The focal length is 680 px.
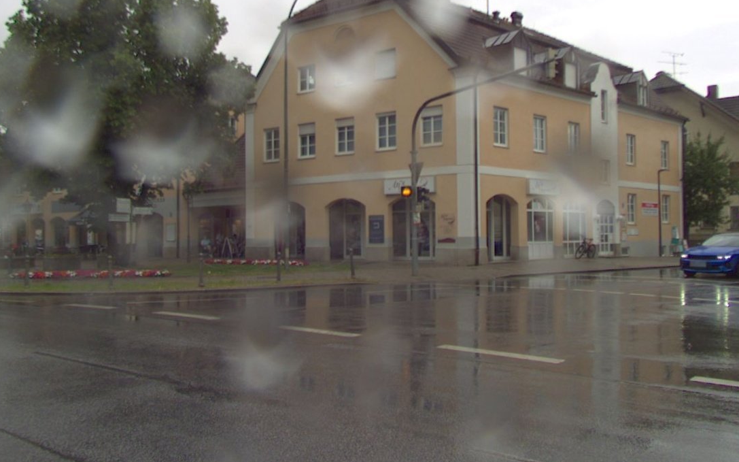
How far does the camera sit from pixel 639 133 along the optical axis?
1512 inches

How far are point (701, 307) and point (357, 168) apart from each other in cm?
1478

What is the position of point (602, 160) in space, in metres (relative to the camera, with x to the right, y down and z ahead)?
(11.83, -3.50, 35.33)

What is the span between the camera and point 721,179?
41.9m

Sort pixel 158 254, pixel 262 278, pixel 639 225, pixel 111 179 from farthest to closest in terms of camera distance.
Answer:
pixel 158 254 > pixel 639 225 > pixel 111 179 > pixel 262 278

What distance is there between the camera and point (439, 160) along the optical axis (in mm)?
28491

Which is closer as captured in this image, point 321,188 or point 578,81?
point 321,188

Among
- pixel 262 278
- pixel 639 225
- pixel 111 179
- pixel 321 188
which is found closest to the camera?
pixel 262 278

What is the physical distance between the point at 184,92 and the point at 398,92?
9.33 m

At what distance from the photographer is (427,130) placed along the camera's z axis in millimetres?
29222

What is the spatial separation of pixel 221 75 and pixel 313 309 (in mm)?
11946

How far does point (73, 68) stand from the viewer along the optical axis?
78.2 feet

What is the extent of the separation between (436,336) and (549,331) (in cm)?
657

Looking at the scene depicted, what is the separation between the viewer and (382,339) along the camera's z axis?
97.7ft

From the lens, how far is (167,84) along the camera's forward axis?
24994 millimetres

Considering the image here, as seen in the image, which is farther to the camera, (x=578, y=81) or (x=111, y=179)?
(x=578, y=81)

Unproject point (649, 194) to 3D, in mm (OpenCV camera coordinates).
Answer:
(15648, -1975, 39148)

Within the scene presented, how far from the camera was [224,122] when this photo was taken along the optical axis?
2788 cm

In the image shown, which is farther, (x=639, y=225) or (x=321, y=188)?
(x=639, y=225)

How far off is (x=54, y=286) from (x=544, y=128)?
2204 cm

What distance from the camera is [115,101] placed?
78.7 ft

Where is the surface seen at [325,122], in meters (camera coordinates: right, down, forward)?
(-2.10, -4.94, 31.75)

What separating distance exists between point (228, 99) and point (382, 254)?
9303mm
